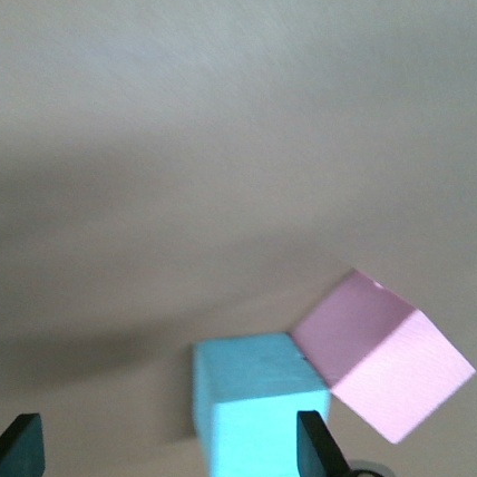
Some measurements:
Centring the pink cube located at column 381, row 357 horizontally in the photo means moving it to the left.
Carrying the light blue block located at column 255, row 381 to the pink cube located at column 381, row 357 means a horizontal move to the right in the frame.
